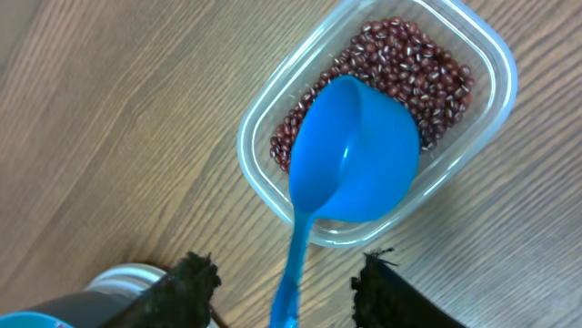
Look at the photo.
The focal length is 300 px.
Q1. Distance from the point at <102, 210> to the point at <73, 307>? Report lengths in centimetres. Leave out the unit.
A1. 11.8

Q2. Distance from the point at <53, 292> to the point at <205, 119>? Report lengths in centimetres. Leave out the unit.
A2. 28.5

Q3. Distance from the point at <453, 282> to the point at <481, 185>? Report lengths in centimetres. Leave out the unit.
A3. 8.2

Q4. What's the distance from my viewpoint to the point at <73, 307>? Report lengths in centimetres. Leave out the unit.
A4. 22.2

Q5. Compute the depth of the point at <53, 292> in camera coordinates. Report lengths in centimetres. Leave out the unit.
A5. 34.5

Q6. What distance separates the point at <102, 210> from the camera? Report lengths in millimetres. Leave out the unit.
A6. 317

